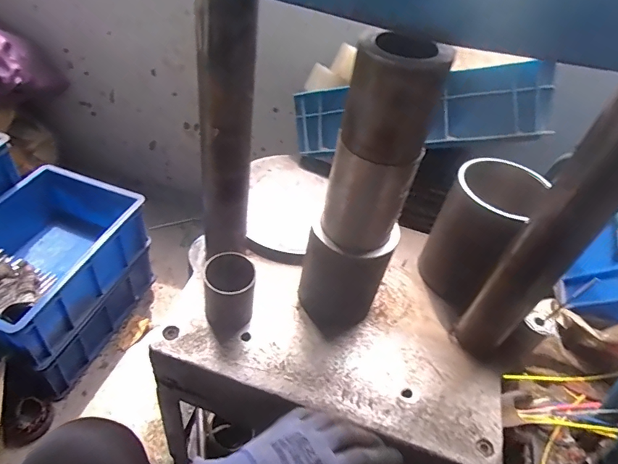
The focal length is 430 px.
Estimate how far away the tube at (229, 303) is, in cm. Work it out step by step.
Opposite edges: (224, 252), (228, 341)
Real size ≈ 12.3 cm
Size in the image = sqrt((228 - 224)^2 + (341 - 252)^2) = 89 px
Distance = focal length * real size / size in the image = 430 * 12.3 / 89 = 59.4 cm
